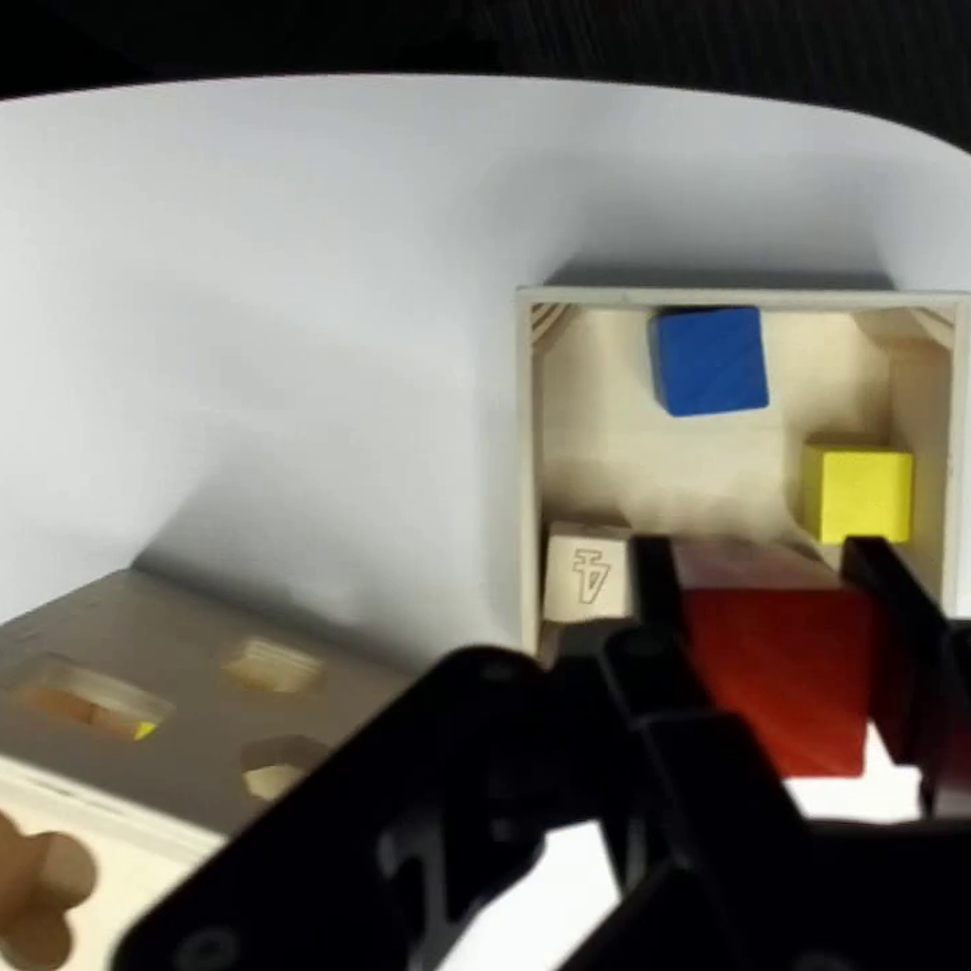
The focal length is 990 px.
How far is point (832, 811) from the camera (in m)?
0.377
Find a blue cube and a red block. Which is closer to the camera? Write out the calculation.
Blue cube: at (711, 362), depth ≈ 29.5 cm
Red block: at (782, 674), depth ≈ 14.6 cm
Comparison: 14.6 < 29.5
Closer: red block
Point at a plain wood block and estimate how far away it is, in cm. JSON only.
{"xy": [588, 576], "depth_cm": 32.6}
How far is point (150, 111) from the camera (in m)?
0.336
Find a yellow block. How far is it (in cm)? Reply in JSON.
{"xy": [862, 496], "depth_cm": 32.7}
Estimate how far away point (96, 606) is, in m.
0.315
